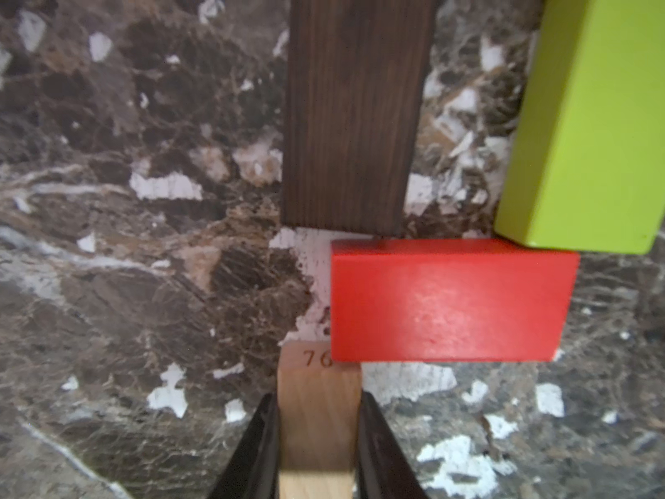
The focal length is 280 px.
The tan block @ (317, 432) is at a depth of 0.084 m.
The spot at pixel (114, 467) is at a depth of 0.107 m.
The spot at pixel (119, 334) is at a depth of 0.091 m.
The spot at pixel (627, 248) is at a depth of 0.070 m.
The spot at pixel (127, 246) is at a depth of 0.083 m.
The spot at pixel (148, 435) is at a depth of 0.103 m.
